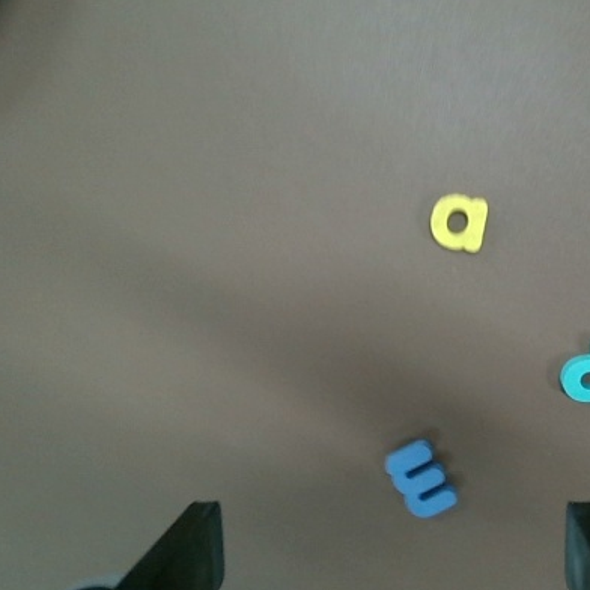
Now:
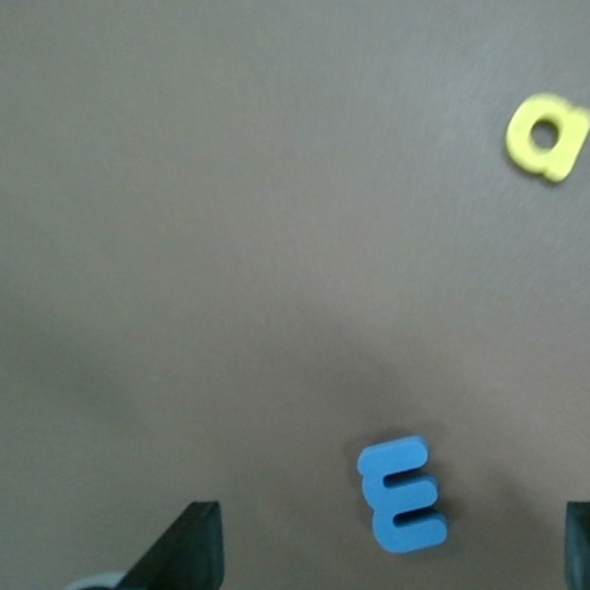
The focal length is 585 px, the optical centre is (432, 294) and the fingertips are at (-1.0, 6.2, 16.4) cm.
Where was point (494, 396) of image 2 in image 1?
[467, 401]
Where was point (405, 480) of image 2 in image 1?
[420, 471]
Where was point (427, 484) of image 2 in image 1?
[436, 470]
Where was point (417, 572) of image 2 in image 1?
[442, 525]
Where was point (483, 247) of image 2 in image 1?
[433, 306]
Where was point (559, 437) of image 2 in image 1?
[516, 418]
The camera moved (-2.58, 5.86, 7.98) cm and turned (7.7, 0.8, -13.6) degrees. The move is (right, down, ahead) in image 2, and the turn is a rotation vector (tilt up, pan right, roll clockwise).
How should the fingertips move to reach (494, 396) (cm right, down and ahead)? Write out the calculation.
In image 1: (467, 401)
Lens distortion: small
With the camera's turn undone = (467, 401) rotated by (-7.7, -0.8, 13.6) degrees = (423, 489)
Parallax in y = 489 - 396 = 93 px
Pixels from centre = 489 - 294 = 195 px
Depth = (focal length · move down - pixels from centre · move ahead) / parallax = (585 · 5.86 - 195 · 7.98) / 93 = (3428.1 - 1556.1) / 93 = 1872 / 93 = 20.1 cm
Right of the camera = (x - centre x) · depth / focal length = (494 - 432) · 20.1 / 585 = 2.1 cm
Down from the camera = (y - centre y) · depth / focal length = (396 - 294) · 20.1 / 585 = 3.5 cm
Offset = (right, down, depth) - fingertips = (2.1, 3.5, 20.1) - (-1.0, 6.2, 16.4) = (3.1, -2.7, 3.7) cm
Between the fingers? no
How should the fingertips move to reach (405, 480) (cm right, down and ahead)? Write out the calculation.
In image 1: (420, 471)
Lens distortion: small
With the camera's turn undone = (420, 471) rotated by (-7.7, -0.8, 13.6) degrees = (358, 551)
Parallax in y = 551 - 480 = 71 px
Pixels from centre = 551 - 294 = 257 px
Depth = (focal length · move down - pixels from centre · move ahead) / parallax = (585 · 5.86 - 257 · 7.98) / 71 = (3428.1 - 2050.86) / 71 = 1377.24 / 71 = 19.4 cm
Right of the camera = (x - centre x) · depth / focal length = (405 - 432) · 19.4 / 585 = -0.9 cm
Down from the camera = (y - centre y) · depth / focal length = (480 - 294) · 19.4 / 585 = 6.2 cm
Offset = (right, down, depth) - fingertips = (-0.9, 6.2, 19.4) - (-1.0, 6.2, 16.4) = (0.1, 0.0, 3.0) cm
Between the fingers? no
